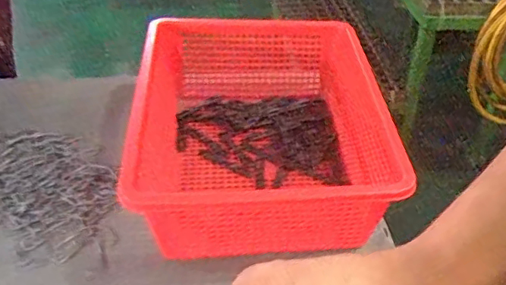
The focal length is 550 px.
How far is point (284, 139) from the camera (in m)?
0.522
